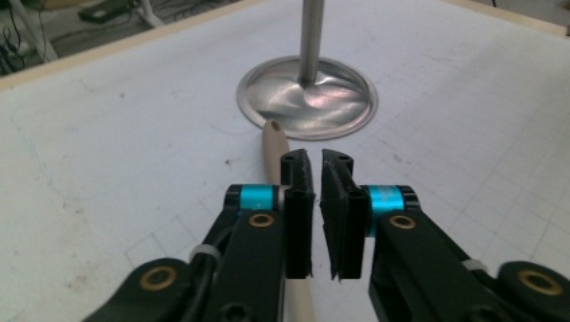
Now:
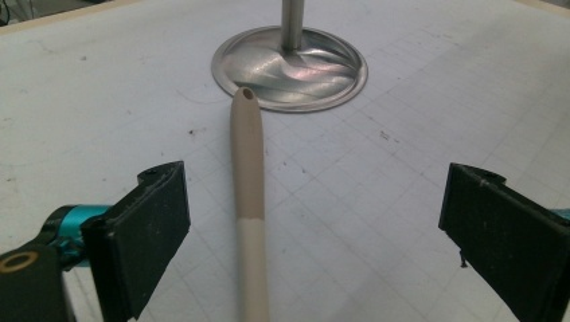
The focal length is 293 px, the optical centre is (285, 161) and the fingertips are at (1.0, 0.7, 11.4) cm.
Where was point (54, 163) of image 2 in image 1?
[112, 194]
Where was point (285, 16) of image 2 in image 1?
[304, 54]
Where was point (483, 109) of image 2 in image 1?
[483, 129]
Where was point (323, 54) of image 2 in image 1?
[336, 81]
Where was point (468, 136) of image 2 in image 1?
[471, 155]
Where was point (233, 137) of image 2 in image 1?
[267, 167]
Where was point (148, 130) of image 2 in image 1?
[189, 162]
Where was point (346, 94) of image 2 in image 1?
[360, 120]
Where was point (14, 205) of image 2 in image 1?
[85, 234]
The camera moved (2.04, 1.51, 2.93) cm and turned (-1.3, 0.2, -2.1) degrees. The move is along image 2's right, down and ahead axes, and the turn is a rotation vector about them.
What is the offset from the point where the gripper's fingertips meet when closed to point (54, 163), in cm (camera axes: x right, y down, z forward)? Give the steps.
In image 1: (112, 194)
Lens distortion: small
With the camera's turn undone = (112, 194) rotated by (1.3, -0.2, 2.1) degrees = (110, 181)
Parallax in x = 110 − 54 = 56 px
Pixels from centre = 110 − 285 = -175 px
Depth = (focal length × move right − pixels from centre × move ahead) ÷ parallax = (293 × 2.04 − (-175) × 2.93) ÷ 56 = (597.72 − (-512.75)) ÷ 56 = 1110.47 ÷ 56 = 19.8 cm
Right of the camera ≈ -15.8 cm
Down from the camera ≈ 0.1 cm
Offset = (right, down, depth) − fingertips = (-15.8, 0.1, 19.8) − (1.0, 0.7, 11.4) = (-16.8, -0.6, 8.4) cm
Between the fingers? no
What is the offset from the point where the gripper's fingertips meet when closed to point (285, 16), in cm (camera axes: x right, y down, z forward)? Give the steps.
In image 1: (304, 54)
Lens distortion: small
With the camera's turn undone = (304, 54) rotated by (1.3, -0.2, 2.1) degrees = (307, 47)
Parallax in y = 47 − 16 = 31 px
Pixels from centre = 47 − 161 = -114 px
Depth = (focal length × move down − pixels from centre × move ahead) ÷ parallax = (293 × 1.51 − (-114) × 2.93) ÷ 31 = (442.43 − (-334.02)) ÷ 31 = 776.45 ÷ 31 = 25.0 cm
Right of the camera = (x − centre x) × depth ÷ focal length = (285 − 285) × 25.0 ÷ 293 = 0.0 cm
Down from the camera = (y − centre y) × depth ÷ focal length = (16 − 161) × 25.0 ÷ 293 = -12.4 cm
Offset = (right, down, depth) − fingertips = (0.0, -12.4, 25.0) − (1.0, 0.7, 11.4) = (-1.0, -13.1, 13.6) cm
Between the fingers? no
